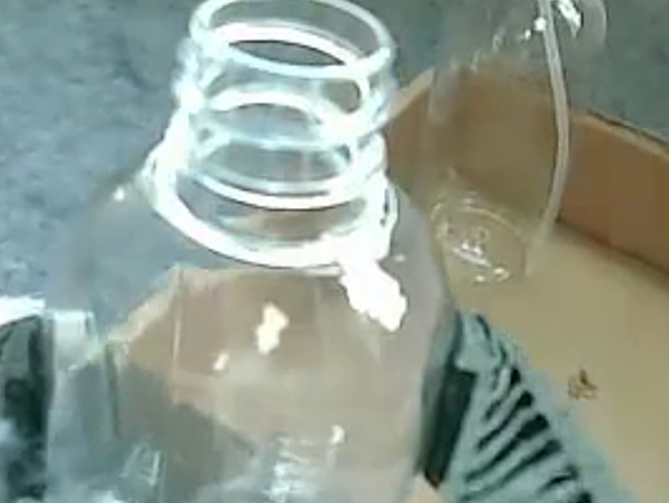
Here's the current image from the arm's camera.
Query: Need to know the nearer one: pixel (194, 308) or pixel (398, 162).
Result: pixel (194, 308)
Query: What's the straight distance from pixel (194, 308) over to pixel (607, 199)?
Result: about 252 mm
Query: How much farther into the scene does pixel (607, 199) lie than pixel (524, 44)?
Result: about 58 mm
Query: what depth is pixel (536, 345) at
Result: about 319 mm
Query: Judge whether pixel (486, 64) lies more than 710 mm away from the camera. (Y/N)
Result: N
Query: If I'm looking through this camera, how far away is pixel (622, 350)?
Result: about 321 mm
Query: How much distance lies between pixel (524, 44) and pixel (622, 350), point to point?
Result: about 92 mm
